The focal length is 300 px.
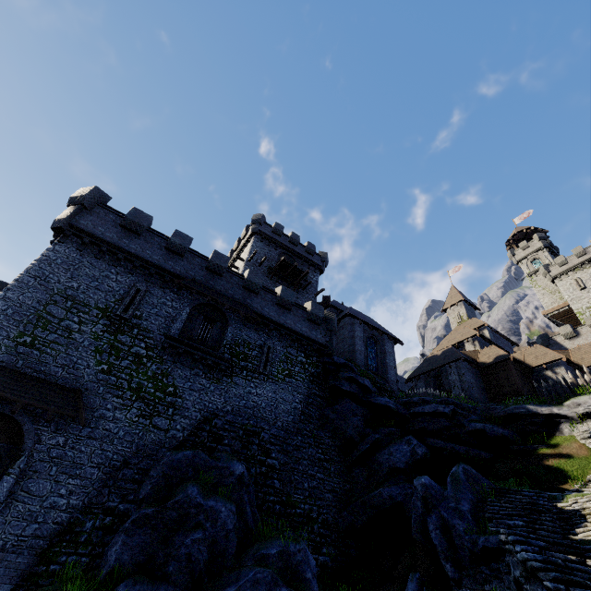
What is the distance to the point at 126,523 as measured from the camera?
10656 mm

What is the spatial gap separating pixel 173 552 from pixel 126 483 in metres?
4.40

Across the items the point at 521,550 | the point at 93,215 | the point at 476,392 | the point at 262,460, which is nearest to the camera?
the point at 521,550

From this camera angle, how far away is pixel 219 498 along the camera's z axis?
38.6 feet

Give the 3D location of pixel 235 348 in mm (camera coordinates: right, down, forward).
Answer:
(-4075, 3577, 19906)

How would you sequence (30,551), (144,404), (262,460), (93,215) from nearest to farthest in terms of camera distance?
1. (30,551)
2. (144,404)
3. (262,460)
4. (93,215)

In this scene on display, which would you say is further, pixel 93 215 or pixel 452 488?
pixel 93 215

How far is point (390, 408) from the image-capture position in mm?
21672

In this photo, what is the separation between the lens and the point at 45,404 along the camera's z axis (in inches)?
499

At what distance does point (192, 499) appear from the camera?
1122cm

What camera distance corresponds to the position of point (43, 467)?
12.2m

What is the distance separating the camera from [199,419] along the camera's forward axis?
16359 mm

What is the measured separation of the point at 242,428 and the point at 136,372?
6.65 metres

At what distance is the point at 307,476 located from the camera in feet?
57.1

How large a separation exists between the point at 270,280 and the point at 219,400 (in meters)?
17.7

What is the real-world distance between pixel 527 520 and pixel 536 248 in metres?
63.0

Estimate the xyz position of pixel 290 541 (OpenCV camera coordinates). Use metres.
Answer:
(-0.21, 10.03, 12.05)

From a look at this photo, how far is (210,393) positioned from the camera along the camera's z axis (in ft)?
57.2

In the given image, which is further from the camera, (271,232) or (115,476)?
(271,232)

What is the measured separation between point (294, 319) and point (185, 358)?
29.8 feet

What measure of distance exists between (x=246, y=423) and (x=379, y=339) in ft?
54.0

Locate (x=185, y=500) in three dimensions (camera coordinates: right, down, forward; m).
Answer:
(-4.16, 7.75, 11.15)

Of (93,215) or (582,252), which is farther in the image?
(582,252)
